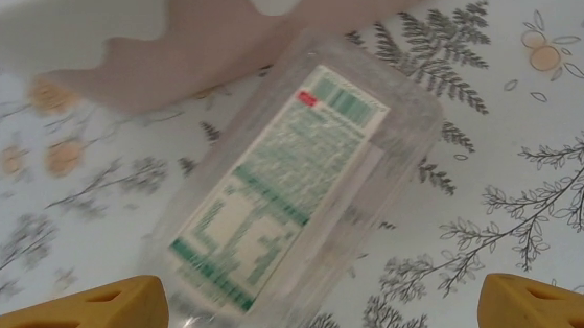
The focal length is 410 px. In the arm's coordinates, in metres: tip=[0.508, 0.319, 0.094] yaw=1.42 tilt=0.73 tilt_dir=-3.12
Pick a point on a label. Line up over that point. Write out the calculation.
Label: at (279, 182)
Going straight down, the gripper lands at: (352, 280)
Gap right in the picture ≈ -0.015 m
Gap up in the picture ≈ 0.030 m
Picture right, in the arm's axes = (cos(yaw), sin(yaw)) = (cos(1.42), sin(1.42)) = (0.150, 0.989)
Picture up, in the arm's axes = (-sin(yaw), cos(yaw)) = (-0.989, 0.150)
Move = gap right · picture right + gap up · picture up = -0.015 · (0.150, 0.989) + 0.030 · (-0.989, 0.150) = (-0.032, -0.010) m
Goal = tip + move = (0.508, 0.319) + (-0.032, -0.010) = (0.476, 0.309) m
Length of the move = √((-0.032)² + (-0.010)²) = 0.034 m
Lined up already (within 0.02 m)? 0.034 ≥ 0.02, so no
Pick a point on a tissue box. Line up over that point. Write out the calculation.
Tissue box: at (143, 3)
Going straight down, the gripper lands at: (352, 280)
Gap right in the picture ≈ -0.053 m
Gap up in the picture ≈ 0.082 m
Picture right, in the arm's axes = (cos(yaw), sin(yaw)) = (cos(1.42), sin(1.42)) = (0.150, 0.989)
Picture up, in the arm's axes = (-sin(yaw), cos(yaw)) = (-0.989, 0.150)
Move = gap right · picture right + gap up · picture up = -0.053 · (0.150, 0.989) + 0.082 · (-0.989, 0.150) = (-0.089, -0.040) m
Goal = tip + move = (0.508, 0.319) + (-0.089, -0.040) = (0.419, 0.279) m
Length of the move = √((-0.089)² + (-0.040)²) = 0.098 m
Lined up already (within 0.02 m)? 0.098 ≥ 0.02, so no
